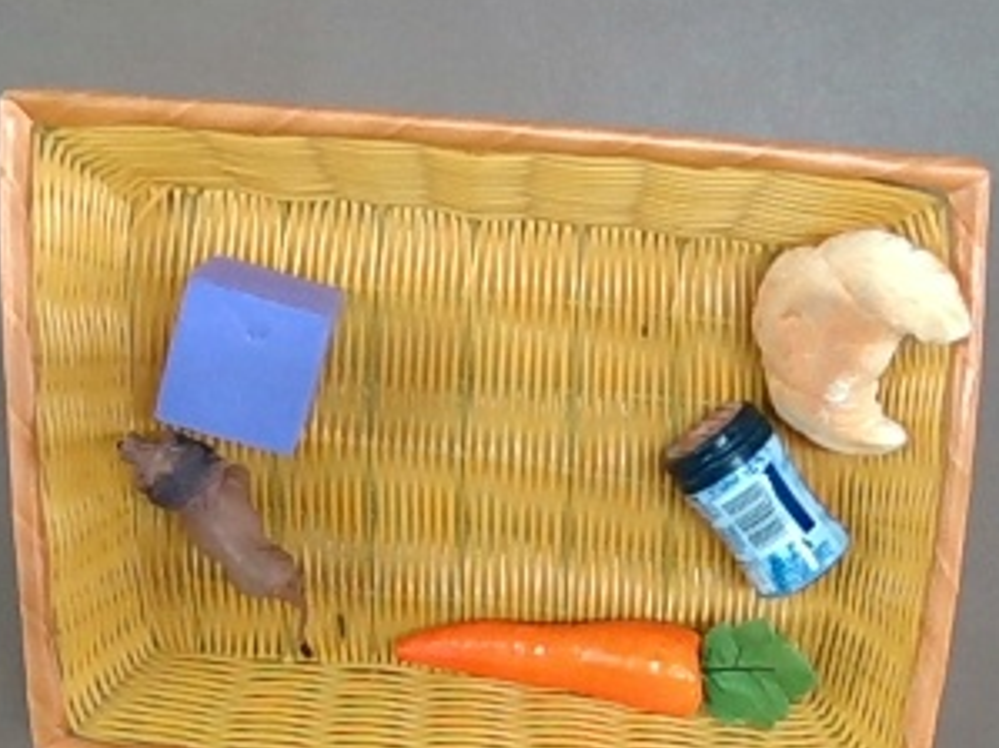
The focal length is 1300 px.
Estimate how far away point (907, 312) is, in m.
0.50
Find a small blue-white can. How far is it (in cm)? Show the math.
Location: (733, 465)
Endpoints: (702, 423), (816, 579)
Size in pixels = sqrt((816 - 702)^2 + (579 - 423)^2) = 193 px
Real size ≈ 8.4 cm
Depth = focal length * real size / size in pixels = 1300 * 8.4 / 193 = 56.6 cm
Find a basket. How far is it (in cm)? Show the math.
Location: (549, 282)
Endpoints: (8, 428), (968, 497)
Size in pixels = sqrt((968 - 8)^2 + (497 - 428)^2) = 962 px
Real size ≈ 39.6 cm
Depth = focal length * real size / size in pixels = 1300 * 39.6 / 962 = 53.5 cm
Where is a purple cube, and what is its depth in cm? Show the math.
Location: (252, 332)
Endpoints: (227, 440), (269, 271)
Size in pixels = sqrt((269 - 227)^2 + (440 - 271)^2) = 174 px
Real size ≈ 7.2 cm
Depth = focal length * real size / size in pixels = 1300 * 7.2 / 174 = 53.8 cm
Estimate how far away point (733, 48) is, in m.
0.56
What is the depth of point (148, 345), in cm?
57.5
